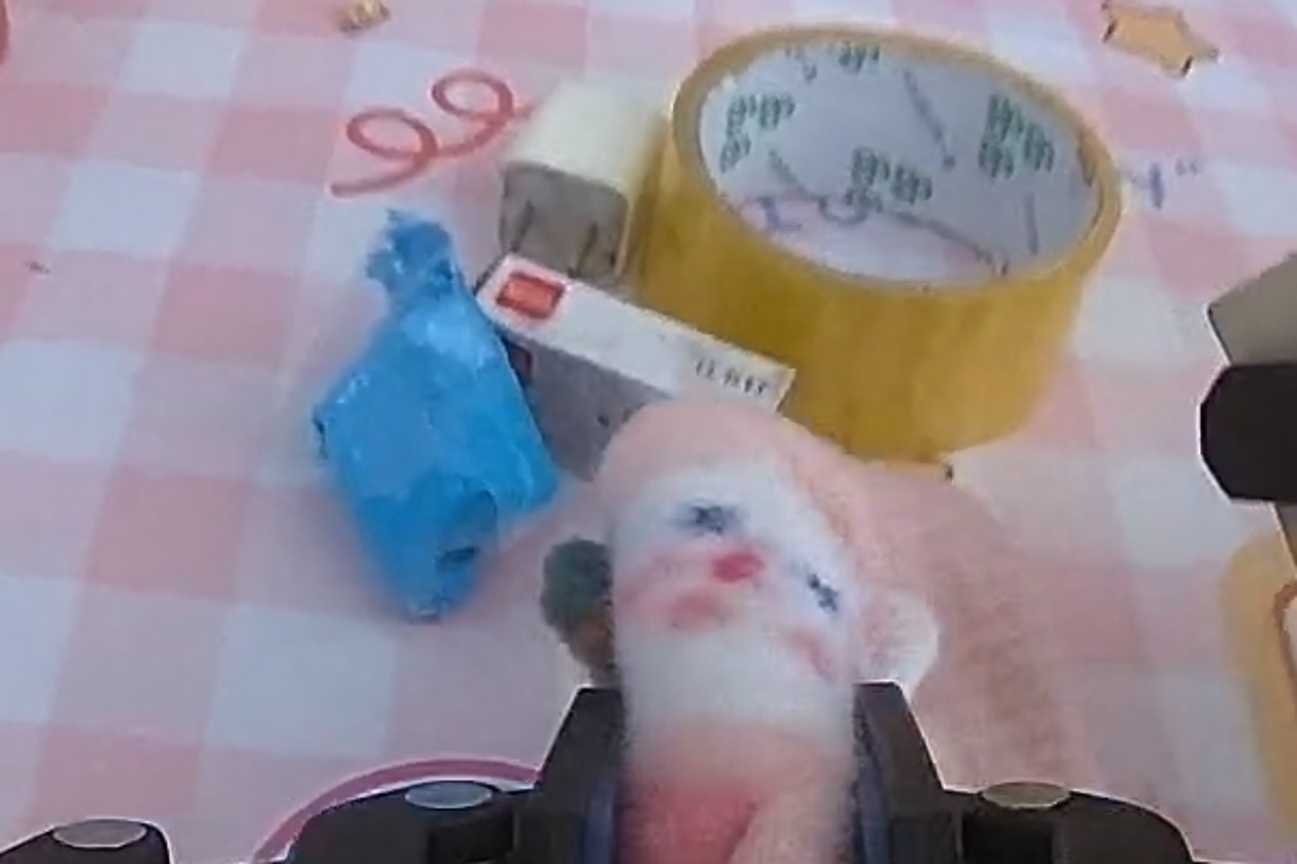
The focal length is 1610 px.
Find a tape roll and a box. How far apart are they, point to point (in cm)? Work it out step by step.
Tape roll: pixel (873, 209), depth ≈ 35.3 cm
Box: pixel (588, 354), depth ≈ 26.3 cm
Gap across the image ≈ 6.2 cm
Depth gap = 35.3 - 26.3 = 9.0 cm
Distance = √(gap across the image² + depth gap²) = √(6.2² + 9.0²) = 10.9 cm
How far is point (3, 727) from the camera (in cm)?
22.2
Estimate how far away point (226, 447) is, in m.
0.27
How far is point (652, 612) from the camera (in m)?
0.14
